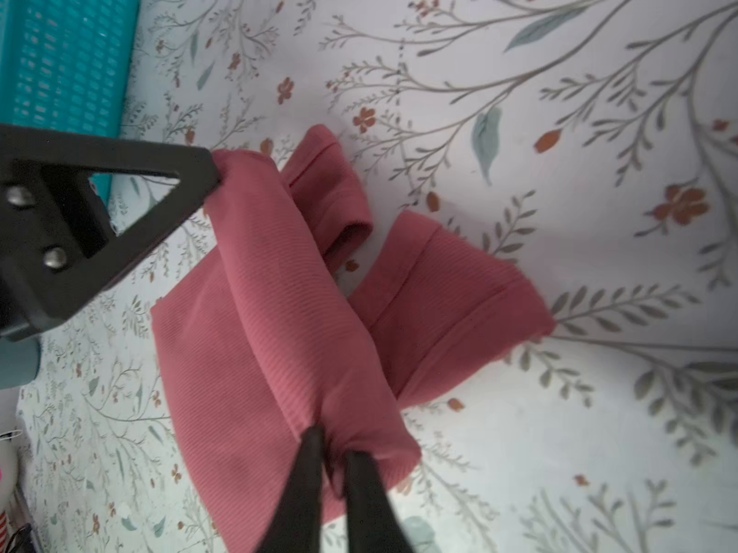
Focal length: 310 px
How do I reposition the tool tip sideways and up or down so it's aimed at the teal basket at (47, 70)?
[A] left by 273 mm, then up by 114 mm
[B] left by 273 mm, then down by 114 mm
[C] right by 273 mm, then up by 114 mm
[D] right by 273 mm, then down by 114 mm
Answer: [A]
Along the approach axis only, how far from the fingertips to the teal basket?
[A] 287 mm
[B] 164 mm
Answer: [A]
